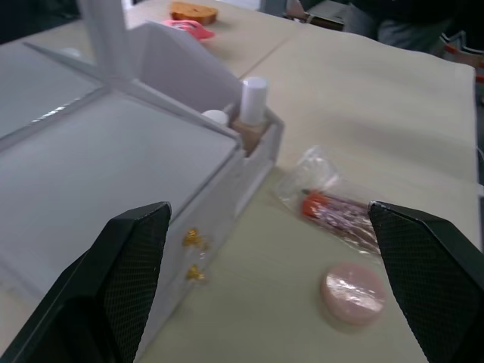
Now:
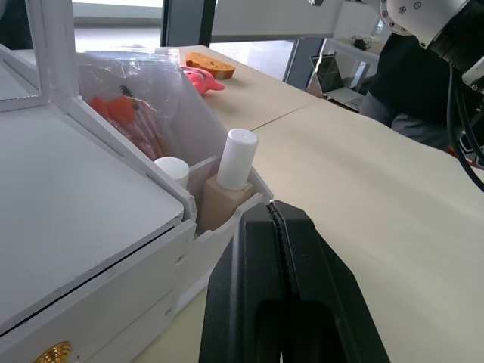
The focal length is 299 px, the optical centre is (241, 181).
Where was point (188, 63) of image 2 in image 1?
[173, 15]
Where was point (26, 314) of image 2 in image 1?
[179, 211]
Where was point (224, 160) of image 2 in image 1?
[245, 104]
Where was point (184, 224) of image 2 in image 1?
[238, 152]
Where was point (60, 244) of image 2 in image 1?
[176, 176]
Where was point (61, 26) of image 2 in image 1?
[117, 30]
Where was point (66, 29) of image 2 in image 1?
[121, 32]
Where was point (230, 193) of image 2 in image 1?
[253, 128]
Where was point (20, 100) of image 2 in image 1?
[95, 91]
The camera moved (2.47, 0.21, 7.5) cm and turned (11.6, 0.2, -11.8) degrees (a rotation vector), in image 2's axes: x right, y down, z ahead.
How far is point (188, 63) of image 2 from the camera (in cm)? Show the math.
Match in image 1: (173, 15)
Lens distortion: small
Corrected for the turn = (173, 15) rotated by (-11.6, -0.2, 11.8) degrees = (204, 77)
Disparity in x = 204 − 188 = 16 px
Pixels from centre = 204 − 241 = -37 px
Depth = (focal length × move right − pixels from centre × move ahead) ÷ disparity = (299 × 2.47 − (-37) × 7.5) ÷ 16 = (738.53 − (-277.5)) ÷ 16 = 1016.03 ÷ 16 = 63.5 cm
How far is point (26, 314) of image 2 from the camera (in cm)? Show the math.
Match in image 1: (179, 211)
Lens distortion: small
Corrected for the turn = (179, 211) rotated by (-11.6, -0.2, 11.8) degrees = (164, 260)
Disparity in x = 164 − 26 = 138 px
Pixels from centre = 164 − 241 = -77 px
Depth = (focal length × move right − pixels from centre × move ahead) ÷ disparity = (299 × 2.47 − (-77) × 7.5) ÷ 138 = (738.53 − (-577.5)) ÷ 138 = 1316.03 ÷ 138 = 9.5 cm
